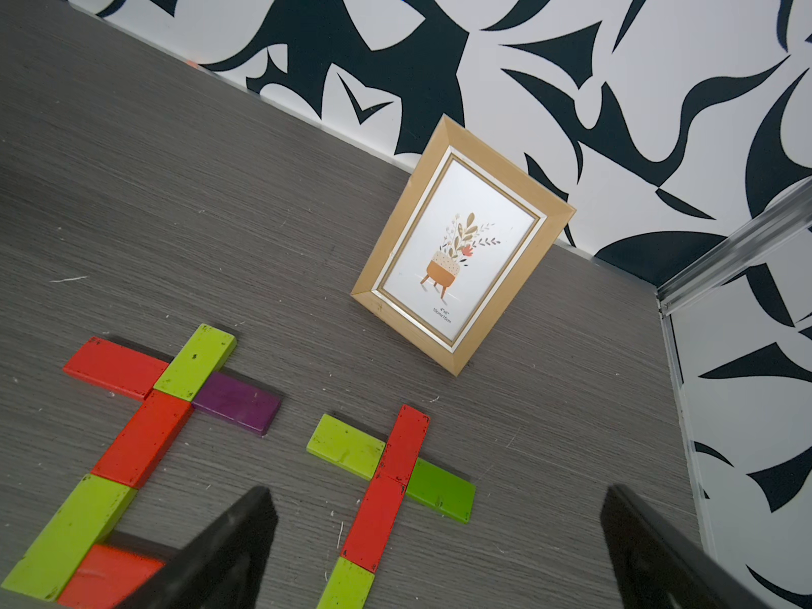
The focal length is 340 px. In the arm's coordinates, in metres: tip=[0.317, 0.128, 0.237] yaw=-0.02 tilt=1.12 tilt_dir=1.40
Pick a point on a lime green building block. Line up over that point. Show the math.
Lime green building block: pixel (349, 584)
Spot straight below the gripper: (367, 546)
Gap right in the picture ≈ -0.010 m
Gap up in the picture ≈ -0.021 m
Picture right, in the arm's axes = (cos(yaw), sin(yaw)) = (cos(-0.02), sin(-0.02)) = (1.000, -0.020)
Picture up, in the arm's axes = (-sin(yaw), cos(yaw)) = (0.020, 1.000)
Move = gap right × picture right + gap up × picture up = -0.010 × (1.000, -0.020) + (-0.021) × (0.020, 1.000) = (-0.010, -0.021) m
New position = tip + move = (0.317, 0.128) + (-0.010, -0.021) = (0.307, 0.107) m
Length of the move = √((-0.010)² + (-0.021)²) = 0.023 m
Lined up before moving (within 0.02 m)? 0.023 ≥ 0.02, so no
